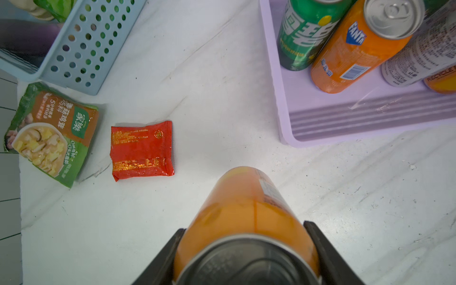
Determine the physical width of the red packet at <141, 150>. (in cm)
9.6
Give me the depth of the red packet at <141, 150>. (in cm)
24.5
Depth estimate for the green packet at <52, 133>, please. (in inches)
10.3
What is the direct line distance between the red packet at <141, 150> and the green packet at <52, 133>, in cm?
15.9
